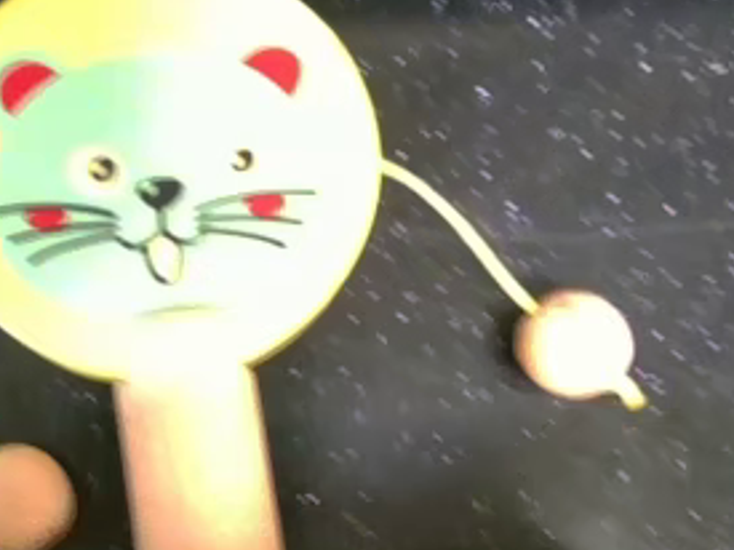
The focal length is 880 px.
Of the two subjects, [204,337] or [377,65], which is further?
[377,65]

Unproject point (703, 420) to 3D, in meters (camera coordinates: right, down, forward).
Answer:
(0.039, 0.018, 0.112)

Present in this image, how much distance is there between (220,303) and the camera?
0.09 metres

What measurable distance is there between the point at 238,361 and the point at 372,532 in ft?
0.09

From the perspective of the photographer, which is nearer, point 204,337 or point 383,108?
point 204,337

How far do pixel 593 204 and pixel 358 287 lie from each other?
31 mm

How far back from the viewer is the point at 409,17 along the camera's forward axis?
0.11 metres

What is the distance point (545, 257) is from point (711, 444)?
1.17 inches

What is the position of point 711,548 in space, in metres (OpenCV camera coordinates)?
(0.040, 0.033, 0.110)

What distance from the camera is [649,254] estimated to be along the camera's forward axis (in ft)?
0.38

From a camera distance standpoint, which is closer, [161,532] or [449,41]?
[161,532]

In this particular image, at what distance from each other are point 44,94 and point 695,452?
3.37 inches

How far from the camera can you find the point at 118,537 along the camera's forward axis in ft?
0.31

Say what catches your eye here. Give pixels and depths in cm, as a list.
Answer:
- rattle drum toy (153, 169): 8.7 cm

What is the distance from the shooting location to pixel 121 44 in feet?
0.29

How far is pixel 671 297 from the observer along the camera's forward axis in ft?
0.38

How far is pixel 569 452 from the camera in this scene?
0.354 feet

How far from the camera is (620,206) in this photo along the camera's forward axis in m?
0.12
